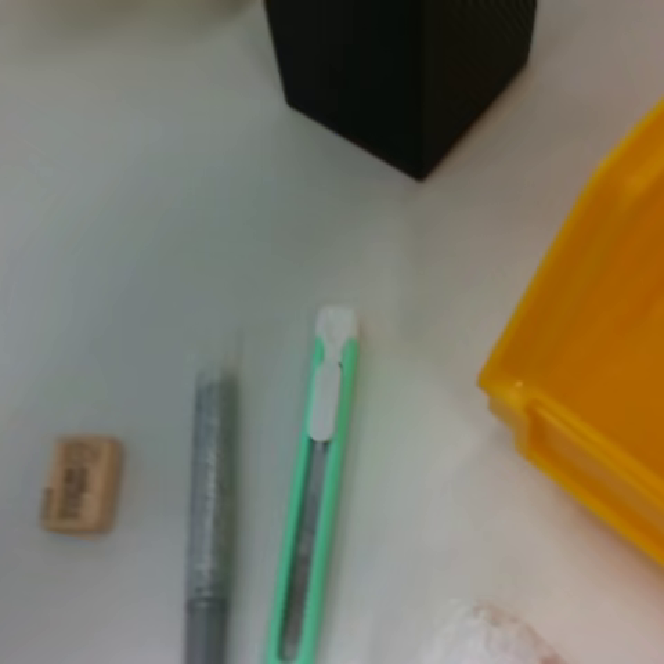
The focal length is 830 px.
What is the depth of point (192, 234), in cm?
32.9
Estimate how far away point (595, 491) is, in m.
0.236
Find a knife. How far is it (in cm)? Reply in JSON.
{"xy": [316, 484], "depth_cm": 27.2}
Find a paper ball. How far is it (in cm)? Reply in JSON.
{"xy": [479, 641], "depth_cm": 25.1}
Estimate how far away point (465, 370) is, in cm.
28.9
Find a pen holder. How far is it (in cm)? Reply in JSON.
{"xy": [403, 71], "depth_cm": 28.0}
